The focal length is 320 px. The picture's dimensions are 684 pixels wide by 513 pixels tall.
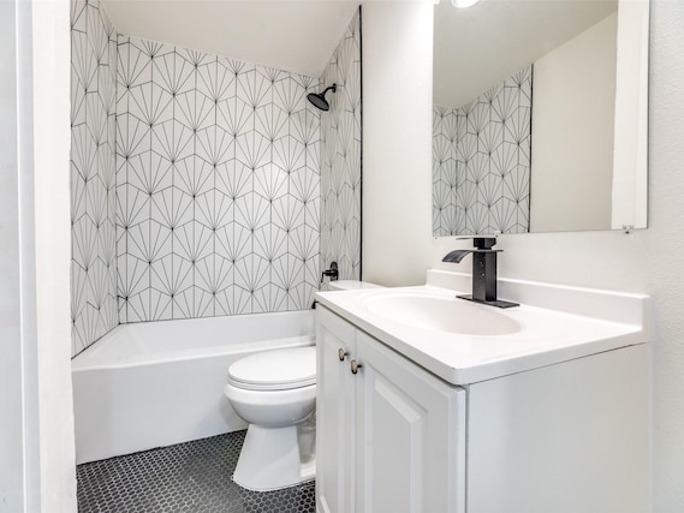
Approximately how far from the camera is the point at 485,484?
0.44m

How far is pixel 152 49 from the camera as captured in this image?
7.22 feet

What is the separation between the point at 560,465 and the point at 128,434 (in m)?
1.74

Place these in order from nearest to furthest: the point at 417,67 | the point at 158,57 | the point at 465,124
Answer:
the point at 465,124 → the point at 417,67 → the point at 158,57

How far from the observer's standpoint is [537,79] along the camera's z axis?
0.85m

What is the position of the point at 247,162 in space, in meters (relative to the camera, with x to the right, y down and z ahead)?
(-0.70, -0.70, 2.43)

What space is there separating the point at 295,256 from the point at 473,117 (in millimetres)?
1812

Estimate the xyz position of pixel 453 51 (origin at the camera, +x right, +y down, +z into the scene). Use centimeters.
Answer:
(41, -74, 114)

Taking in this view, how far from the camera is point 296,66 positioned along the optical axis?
2.44m

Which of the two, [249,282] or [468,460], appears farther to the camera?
[249,282]

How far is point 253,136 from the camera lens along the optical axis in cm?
244

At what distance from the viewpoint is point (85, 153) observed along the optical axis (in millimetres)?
1691

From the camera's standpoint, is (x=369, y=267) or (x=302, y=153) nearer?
(x=369, y=267)

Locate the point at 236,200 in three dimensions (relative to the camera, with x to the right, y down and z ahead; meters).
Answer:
(-0.77, -0.42, 2.42)

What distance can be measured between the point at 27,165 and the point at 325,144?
230 cm

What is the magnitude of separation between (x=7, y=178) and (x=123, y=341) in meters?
1.82

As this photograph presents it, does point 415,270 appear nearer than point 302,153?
Yes

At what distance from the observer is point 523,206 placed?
89 centimetres

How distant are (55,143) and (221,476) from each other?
4.66ft

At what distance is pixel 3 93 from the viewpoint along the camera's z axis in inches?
14.8

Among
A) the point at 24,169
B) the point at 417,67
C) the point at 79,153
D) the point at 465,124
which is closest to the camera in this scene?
the point at 24,169

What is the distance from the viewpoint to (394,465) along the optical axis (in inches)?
22.5

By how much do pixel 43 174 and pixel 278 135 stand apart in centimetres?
226
